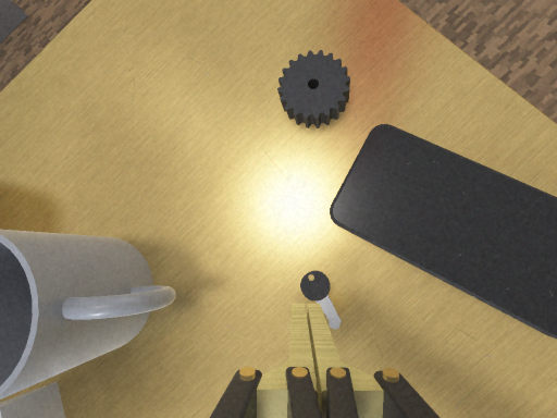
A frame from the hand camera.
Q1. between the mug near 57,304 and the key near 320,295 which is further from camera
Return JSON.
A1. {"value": "key"}

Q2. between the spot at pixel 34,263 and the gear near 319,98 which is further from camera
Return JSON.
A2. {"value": "gear near 319,98"}

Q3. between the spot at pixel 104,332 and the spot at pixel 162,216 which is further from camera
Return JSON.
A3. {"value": "spot at pixel 162,216"}

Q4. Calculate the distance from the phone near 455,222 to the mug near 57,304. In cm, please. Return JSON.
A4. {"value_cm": 21.2}

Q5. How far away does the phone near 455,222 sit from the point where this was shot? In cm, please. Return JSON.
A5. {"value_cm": 19.3}

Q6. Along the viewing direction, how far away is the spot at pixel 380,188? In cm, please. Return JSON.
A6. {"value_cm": 20.3}

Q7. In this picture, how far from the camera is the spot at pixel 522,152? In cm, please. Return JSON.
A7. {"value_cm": 20.0}

